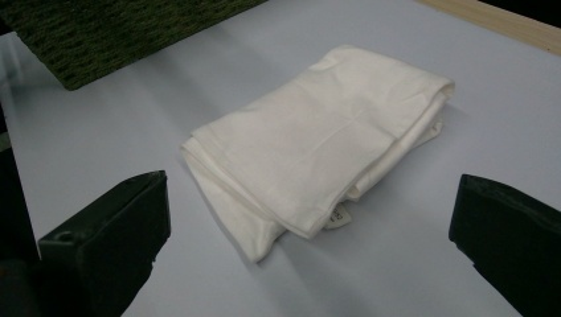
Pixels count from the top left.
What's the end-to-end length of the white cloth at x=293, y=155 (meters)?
0.214 meters
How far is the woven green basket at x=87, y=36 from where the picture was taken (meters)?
0.316 meters
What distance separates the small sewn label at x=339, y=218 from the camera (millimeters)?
217 millimeters
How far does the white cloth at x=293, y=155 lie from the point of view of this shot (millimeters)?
229 millimeters
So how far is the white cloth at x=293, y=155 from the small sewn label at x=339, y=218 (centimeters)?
6.0 centimeters
